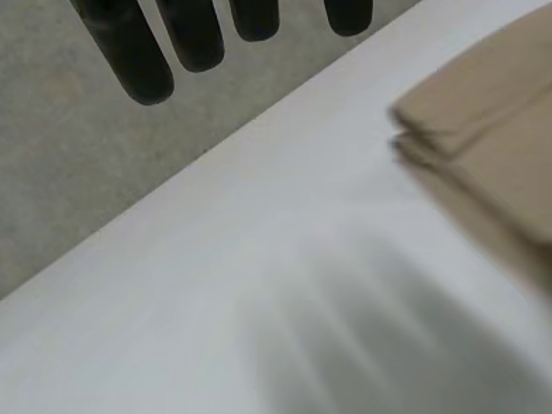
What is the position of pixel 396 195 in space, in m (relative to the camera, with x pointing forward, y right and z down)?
(0.348, 0.077, -0.008)

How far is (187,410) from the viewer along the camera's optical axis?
0.966 feet

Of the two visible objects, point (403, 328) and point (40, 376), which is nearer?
point (403, 328)

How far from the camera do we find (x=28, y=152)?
2.065 ft

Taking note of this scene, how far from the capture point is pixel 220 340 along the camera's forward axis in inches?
12.96

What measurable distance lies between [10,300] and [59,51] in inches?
10.83

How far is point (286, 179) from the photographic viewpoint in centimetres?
46.8

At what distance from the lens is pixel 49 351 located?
1.535ft

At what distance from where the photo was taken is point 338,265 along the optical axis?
319 millimetres

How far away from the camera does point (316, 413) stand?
0.240 metres

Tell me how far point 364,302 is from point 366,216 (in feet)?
0.265

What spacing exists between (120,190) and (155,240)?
159 mm

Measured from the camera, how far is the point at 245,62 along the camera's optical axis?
2.153ft

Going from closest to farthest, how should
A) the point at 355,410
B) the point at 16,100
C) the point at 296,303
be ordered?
the point at 355,410
the point at 296,303
the point at 16,100

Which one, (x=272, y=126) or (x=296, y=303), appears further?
(x=272, y=126)

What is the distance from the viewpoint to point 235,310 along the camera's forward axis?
346mm

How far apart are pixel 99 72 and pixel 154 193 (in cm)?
14.4

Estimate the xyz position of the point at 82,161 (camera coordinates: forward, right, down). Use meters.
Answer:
(0.646, -0.213, -0.051)

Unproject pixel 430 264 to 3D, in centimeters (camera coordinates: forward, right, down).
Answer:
(27.3, 7.8, 2.9)

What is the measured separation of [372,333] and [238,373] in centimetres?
7.8

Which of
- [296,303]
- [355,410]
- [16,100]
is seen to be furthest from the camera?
[16,100]

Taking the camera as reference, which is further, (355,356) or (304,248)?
(304,248)

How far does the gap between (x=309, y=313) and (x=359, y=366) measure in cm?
5.8
